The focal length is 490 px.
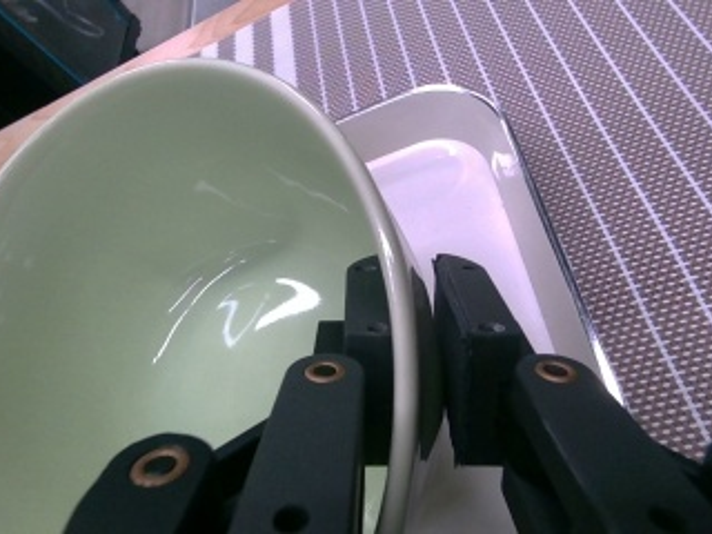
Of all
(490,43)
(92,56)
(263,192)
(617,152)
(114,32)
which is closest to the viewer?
(617,152)

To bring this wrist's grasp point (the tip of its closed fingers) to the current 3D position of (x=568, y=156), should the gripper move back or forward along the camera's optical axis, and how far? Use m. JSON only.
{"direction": "forward", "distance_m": 0.037}

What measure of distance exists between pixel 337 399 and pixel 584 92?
0.143 m

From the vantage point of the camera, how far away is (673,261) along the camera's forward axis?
12.3cm

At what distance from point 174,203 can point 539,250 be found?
12.2cm

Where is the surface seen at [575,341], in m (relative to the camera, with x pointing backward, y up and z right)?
(-0.119, -0.019, 0.055)

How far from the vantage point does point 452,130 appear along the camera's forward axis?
16.5 cm

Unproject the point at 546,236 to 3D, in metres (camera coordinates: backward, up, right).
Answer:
(-0.130, 0.008, 0.052)

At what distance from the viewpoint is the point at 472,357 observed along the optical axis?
0.073 m

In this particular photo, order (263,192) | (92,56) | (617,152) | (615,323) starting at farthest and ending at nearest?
(92,56)
(263,192)
(617,152)
(615,323)

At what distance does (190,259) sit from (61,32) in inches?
63.03

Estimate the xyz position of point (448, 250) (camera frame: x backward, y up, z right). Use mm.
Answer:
(-151, 5, 29)

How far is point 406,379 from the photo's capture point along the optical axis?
72 millimetres

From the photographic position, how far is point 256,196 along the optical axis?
0.166m

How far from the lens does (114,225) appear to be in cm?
17.1

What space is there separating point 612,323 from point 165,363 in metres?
0.148

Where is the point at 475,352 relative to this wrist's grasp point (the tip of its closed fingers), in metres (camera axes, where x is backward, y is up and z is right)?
(0.040, -0.006, 0.005)

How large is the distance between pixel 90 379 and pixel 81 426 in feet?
0.051

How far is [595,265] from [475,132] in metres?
0.059

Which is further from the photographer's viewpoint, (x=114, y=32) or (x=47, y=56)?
(x=114, y=32)

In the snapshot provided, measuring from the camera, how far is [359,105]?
200mm

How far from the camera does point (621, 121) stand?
5.78 inches

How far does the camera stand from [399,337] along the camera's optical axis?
74mm

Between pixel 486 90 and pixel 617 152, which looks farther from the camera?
pixel 486 90

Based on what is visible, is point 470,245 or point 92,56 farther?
point 92,56

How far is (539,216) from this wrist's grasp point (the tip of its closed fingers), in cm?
4.8

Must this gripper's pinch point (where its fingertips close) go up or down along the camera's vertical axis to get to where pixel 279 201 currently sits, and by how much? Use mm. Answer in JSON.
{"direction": "up", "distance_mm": 29}
